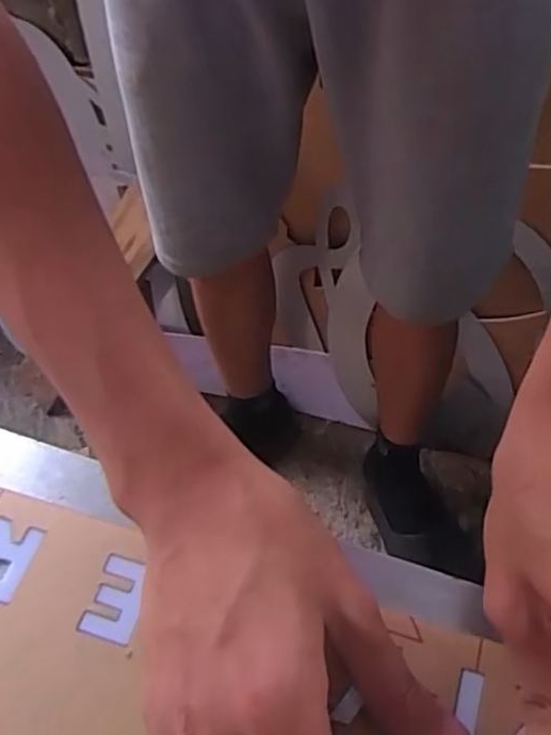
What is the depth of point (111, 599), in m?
0.251
